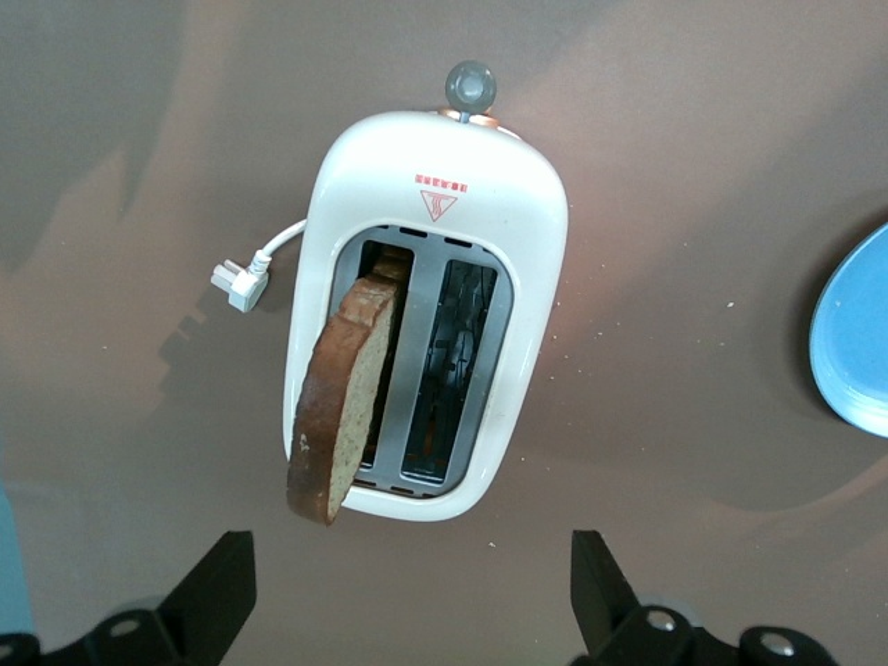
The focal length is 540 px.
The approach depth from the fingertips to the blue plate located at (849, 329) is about 26.2 centimeters.
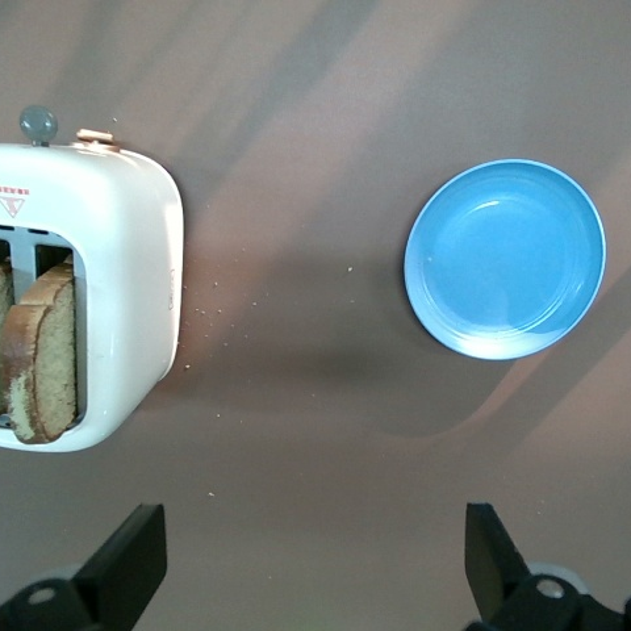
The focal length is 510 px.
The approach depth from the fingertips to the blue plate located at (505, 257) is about 36.2 centimeters.
